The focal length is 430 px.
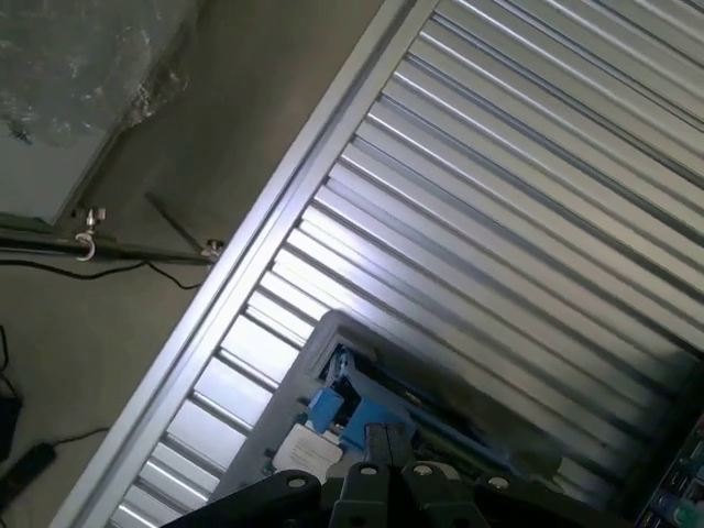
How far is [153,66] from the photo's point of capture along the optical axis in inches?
41.24

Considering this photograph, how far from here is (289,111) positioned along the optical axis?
3.906ft

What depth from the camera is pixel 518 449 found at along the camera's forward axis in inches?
12.98

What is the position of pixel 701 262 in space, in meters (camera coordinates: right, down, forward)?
(0.277, -0.005, 0.338)

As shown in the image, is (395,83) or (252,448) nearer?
(252,448)

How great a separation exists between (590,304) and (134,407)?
0.364m

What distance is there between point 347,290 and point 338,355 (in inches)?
2.93

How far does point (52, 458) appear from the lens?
114.4 cm

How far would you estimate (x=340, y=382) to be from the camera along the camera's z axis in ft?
0.662

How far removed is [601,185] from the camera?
0.341 m

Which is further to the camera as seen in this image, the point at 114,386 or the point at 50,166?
the point at 114,386

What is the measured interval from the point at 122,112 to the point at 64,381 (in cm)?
72.5

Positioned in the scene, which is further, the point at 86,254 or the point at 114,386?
the point at 114,386

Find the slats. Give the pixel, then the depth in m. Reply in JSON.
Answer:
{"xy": [528, 198], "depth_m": 0.341}

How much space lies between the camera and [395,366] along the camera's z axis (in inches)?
13.08

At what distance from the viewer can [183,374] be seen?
13.23 inches

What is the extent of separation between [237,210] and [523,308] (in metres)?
0.969

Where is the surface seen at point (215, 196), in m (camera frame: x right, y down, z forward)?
(-0.372, -0.199, 1.180)
